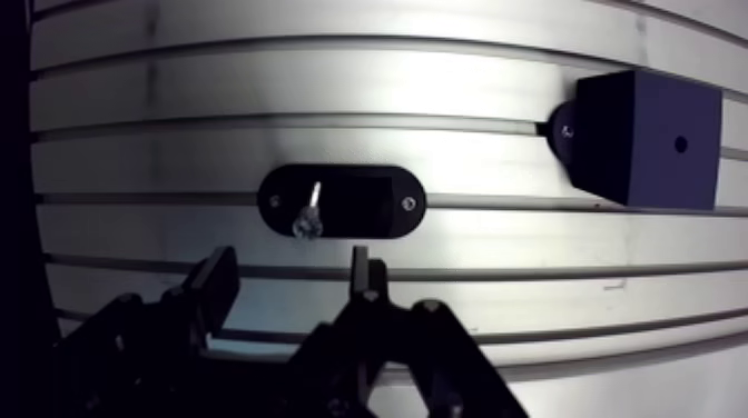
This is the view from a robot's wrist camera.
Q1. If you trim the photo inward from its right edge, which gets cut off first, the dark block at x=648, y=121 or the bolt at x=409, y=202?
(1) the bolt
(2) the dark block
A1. 2

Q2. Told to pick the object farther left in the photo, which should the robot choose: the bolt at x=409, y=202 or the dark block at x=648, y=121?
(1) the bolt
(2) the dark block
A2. 1

